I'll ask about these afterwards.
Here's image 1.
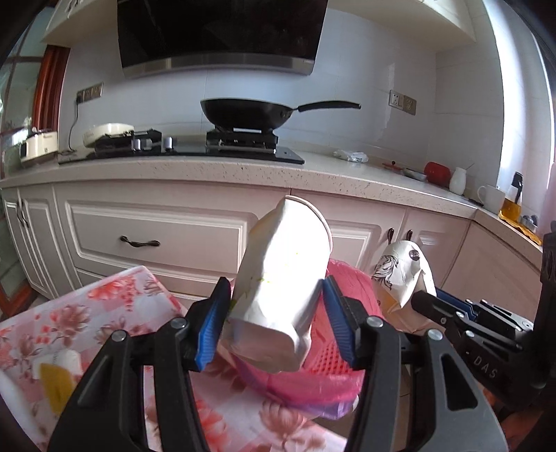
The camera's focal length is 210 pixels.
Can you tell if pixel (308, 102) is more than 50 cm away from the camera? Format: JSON {"answer": true}
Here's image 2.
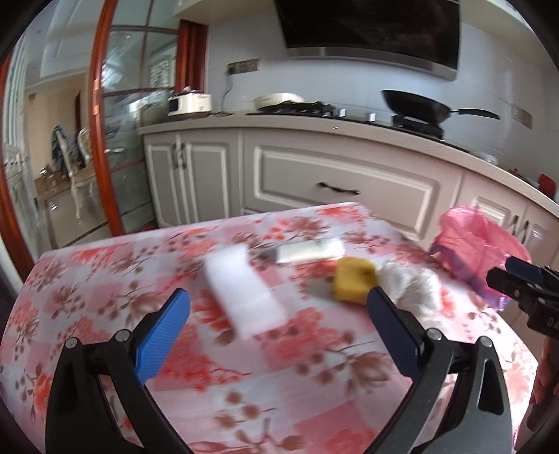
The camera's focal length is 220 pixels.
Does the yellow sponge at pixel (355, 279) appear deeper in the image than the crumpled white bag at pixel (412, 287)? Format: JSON {"answer": true}
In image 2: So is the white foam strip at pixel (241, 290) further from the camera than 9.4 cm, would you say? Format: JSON {"answer": true}
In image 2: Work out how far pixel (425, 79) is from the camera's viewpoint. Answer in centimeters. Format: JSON {"answer_cm": 69.6}
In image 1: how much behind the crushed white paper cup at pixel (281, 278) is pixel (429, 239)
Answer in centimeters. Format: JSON {"answer_cm": 41.0}
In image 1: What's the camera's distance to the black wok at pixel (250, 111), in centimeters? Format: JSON {"answer_cm": 53.5}
